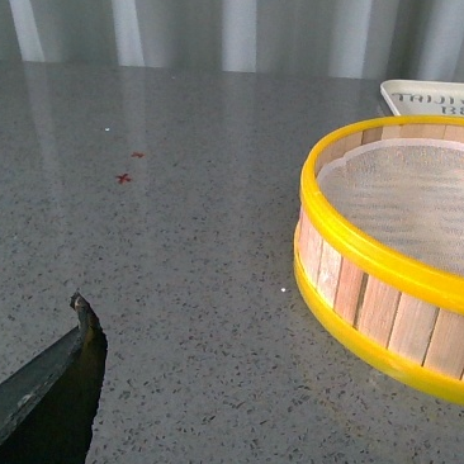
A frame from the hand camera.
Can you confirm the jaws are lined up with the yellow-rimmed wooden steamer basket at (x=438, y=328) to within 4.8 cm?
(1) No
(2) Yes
1

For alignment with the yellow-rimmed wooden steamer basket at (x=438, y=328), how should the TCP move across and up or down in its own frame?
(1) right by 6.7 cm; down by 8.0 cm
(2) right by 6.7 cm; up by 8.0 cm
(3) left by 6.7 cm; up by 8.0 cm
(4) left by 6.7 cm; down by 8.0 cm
1

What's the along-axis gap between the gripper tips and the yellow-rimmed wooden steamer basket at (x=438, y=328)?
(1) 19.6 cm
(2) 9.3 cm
2

